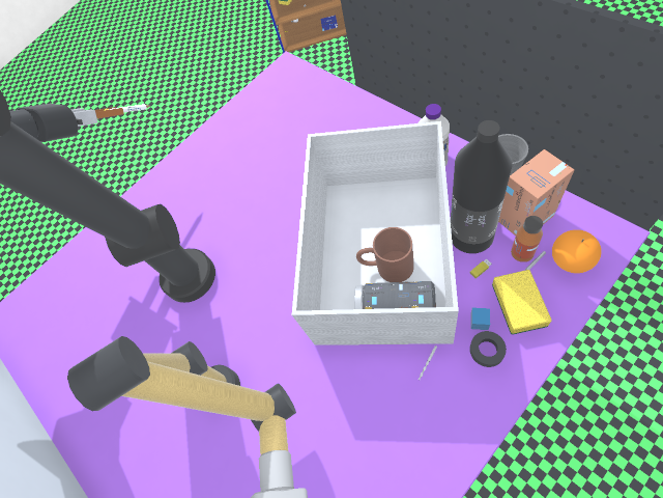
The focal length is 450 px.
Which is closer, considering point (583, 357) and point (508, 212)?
point (508, 212)

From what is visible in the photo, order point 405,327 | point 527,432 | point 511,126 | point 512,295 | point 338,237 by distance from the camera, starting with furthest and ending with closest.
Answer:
point 527,432, point 511,126, point 338,237, point 512,295, point 405,327

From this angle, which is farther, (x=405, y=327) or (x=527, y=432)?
(x=527, y=432)

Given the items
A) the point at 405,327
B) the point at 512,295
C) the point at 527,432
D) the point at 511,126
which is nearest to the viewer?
the point at 405,327

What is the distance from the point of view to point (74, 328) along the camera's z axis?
3.279 feet

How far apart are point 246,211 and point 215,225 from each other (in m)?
0.077

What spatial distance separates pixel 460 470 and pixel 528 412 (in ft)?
2.921

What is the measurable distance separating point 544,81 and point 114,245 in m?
1.012

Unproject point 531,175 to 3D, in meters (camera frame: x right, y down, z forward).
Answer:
(0.349, -0.127, 0.790)

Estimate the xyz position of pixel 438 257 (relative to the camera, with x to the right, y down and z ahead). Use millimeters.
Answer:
(215, 18, 912)

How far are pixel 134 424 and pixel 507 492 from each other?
1.135 metres

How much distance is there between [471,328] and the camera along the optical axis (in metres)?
0.832

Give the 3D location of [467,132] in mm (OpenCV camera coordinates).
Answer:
(425, -363, 1416)

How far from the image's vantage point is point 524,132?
4.096ft

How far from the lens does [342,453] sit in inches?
30.63

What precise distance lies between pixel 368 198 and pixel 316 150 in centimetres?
16.1

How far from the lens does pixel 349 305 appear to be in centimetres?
90.0

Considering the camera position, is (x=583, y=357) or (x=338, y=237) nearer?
(x=338, y=237)

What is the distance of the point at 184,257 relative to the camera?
91.4 centimetres

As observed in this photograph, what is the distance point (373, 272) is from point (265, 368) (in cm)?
28.4

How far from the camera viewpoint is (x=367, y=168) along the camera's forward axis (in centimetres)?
98.6

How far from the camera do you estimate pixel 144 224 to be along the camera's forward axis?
2.544ft

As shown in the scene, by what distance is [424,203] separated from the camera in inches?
38.47
